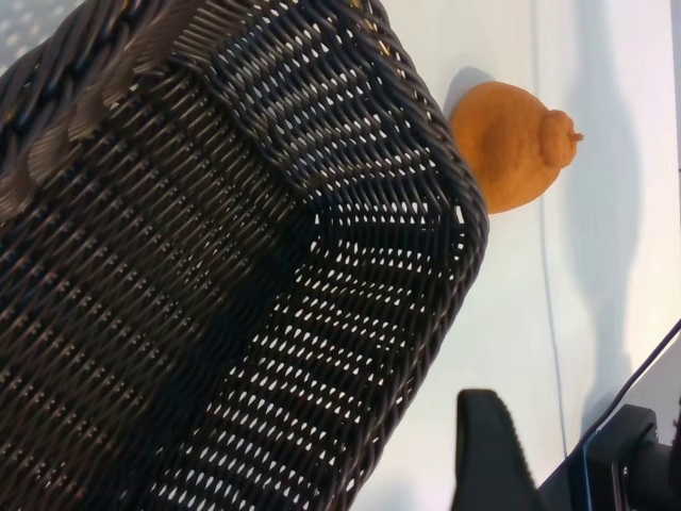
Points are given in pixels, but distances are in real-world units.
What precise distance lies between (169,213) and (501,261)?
1.086 ft

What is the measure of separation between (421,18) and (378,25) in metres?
0.19

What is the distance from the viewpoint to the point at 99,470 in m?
0.28

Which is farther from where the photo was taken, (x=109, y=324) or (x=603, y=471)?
(x=603, y=471)

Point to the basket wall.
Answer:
[319, 266]

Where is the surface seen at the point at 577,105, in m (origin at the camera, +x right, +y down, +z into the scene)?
(0.249, -0.147, 0.602)

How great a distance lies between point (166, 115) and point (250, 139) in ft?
0.15

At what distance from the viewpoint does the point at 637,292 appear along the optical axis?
0.78 m

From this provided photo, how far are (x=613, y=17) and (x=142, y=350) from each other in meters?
0.63

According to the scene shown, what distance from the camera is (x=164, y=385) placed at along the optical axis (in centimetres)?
29.4

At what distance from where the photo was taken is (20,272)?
0.24 metres

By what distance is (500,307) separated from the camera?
521 millimetres

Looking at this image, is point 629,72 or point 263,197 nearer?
point 263,197

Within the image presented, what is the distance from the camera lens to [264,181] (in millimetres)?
318

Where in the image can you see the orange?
(512,143)

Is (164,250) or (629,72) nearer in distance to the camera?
(164,250)

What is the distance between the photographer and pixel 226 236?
30.8cm

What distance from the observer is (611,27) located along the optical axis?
0.64 m

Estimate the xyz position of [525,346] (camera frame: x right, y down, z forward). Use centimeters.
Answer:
(18.1, 10.7, 56.3)
